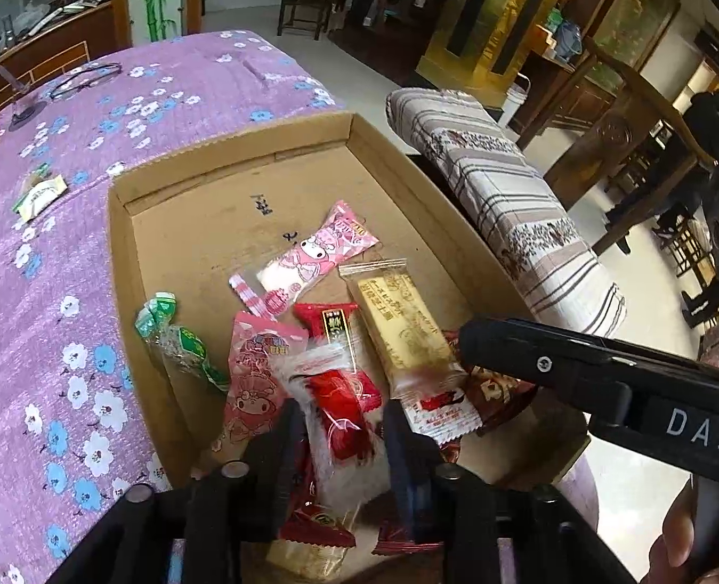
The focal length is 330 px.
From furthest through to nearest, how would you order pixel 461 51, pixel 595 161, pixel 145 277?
pixel 461 51 > pixel 595 161 > pixel 145 277

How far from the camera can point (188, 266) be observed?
19.4cm

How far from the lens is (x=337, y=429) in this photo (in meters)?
0.103

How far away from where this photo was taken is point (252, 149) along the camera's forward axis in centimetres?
23.2

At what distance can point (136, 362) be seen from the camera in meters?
0.133

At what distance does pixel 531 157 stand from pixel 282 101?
221.5 centimetres

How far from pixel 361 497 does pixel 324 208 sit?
19.2 centimetres

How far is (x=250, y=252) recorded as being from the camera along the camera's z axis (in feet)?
0.675

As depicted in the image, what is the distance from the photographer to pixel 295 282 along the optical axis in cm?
18.3

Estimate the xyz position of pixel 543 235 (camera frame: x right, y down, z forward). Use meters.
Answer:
(0.349, -0.113, 0.545)

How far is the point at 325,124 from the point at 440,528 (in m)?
0.277

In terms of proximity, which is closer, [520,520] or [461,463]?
[520,520]

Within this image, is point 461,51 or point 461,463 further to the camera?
point 461,51

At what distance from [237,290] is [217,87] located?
0.308 meters

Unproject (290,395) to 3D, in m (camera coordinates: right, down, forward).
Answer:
(-0.024, 0.036, 0.109)

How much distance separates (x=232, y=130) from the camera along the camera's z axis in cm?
28.1

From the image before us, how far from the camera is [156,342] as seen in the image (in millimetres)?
150

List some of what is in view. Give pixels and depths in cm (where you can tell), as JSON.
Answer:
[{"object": "purple flowered tablecloth", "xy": [26, 327]}, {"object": "green-wrapped sweet", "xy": [180, 343], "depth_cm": 15.3}, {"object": "striped bench cushion", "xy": [505, 210], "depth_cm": 55.0}, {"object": "pink cartoon-print bar", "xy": [319, 258], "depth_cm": 19.5}, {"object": "small green-and-white packet", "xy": [39, 194]}, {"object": "red-and-white sachet", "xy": [339, 408], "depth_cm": 10.5}]
